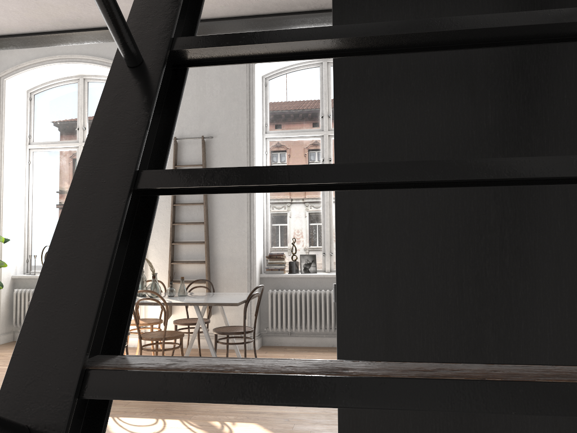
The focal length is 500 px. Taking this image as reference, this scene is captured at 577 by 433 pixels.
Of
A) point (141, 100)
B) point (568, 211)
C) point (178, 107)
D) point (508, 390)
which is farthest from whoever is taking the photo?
point (568, 211)

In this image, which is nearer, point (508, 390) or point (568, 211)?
point (508, 390)

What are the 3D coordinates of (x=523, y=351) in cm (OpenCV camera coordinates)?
(52, 29, 111)

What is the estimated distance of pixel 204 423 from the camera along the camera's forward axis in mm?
3739

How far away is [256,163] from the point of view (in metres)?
6.58

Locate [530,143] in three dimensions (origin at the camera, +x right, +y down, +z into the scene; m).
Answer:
(0.54, -0.17, 1.12)

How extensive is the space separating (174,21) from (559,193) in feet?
2.91

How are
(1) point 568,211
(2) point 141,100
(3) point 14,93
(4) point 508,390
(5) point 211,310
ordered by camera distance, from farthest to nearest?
(3) point 14,93 > (5) point 211,310 > (1) point 568,211 > (2) point 141,100 > (4) point 508,390

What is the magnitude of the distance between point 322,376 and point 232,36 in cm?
50

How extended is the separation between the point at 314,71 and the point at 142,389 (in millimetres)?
6942

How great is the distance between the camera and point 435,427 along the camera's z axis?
1.12 m

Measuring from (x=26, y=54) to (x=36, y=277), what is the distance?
319 centimetres

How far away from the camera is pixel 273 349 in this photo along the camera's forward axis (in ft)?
21.0

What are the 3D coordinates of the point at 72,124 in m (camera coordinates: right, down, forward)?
(-3.25, -1.44, 7.53)

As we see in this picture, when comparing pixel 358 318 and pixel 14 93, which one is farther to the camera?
pixel 14 93

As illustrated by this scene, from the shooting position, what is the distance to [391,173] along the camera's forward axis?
1.85 ft

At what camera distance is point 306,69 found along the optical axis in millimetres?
7041

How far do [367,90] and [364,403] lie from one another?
34.9 inches

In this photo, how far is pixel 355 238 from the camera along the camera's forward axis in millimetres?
1171

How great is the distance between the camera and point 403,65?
1.17 metres

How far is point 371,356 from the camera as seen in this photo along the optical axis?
1.15 meters

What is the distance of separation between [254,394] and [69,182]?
7779mm

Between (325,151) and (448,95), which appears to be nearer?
(448,95)
